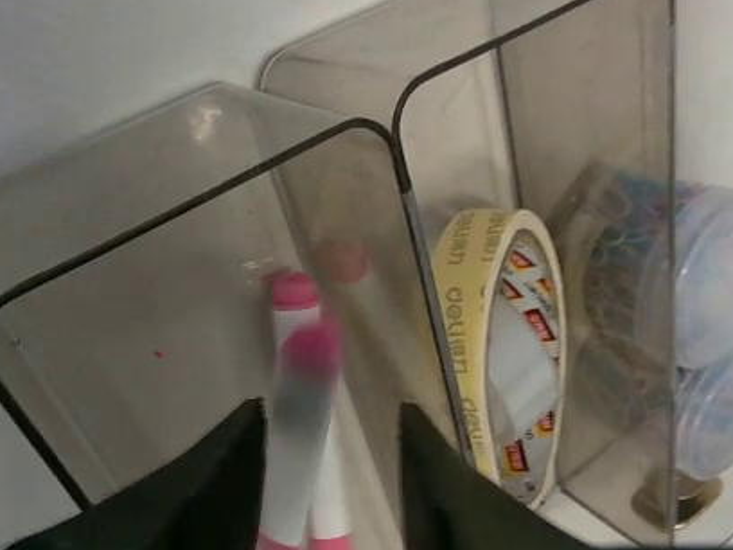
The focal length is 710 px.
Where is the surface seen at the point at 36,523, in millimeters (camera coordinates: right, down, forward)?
(-87, 66, 179)

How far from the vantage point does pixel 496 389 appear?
0.190 metres

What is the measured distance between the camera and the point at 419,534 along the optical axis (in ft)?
0.331

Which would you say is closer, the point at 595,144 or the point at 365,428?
the point at 595,144

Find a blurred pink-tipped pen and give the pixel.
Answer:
[293, 432]

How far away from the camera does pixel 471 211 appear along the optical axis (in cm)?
20.4

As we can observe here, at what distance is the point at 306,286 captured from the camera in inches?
7.46

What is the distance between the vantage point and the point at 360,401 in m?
0.220

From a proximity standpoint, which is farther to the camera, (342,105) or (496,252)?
(496,252)

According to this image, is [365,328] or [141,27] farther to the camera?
[365,328]

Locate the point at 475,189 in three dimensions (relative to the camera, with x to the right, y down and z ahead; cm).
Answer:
(3.4, -2.7, 22.5)

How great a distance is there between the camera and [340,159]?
0.151m

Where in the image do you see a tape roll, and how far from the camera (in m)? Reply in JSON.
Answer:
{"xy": [512, 351], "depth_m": 0.197}

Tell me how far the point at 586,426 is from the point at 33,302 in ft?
0.680

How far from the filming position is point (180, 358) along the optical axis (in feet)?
0.609

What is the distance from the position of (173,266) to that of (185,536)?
3.96 inches

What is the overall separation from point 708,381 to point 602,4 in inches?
5.79

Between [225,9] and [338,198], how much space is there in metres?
0.051

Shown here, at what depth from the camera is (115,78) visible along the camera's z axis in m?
0.157
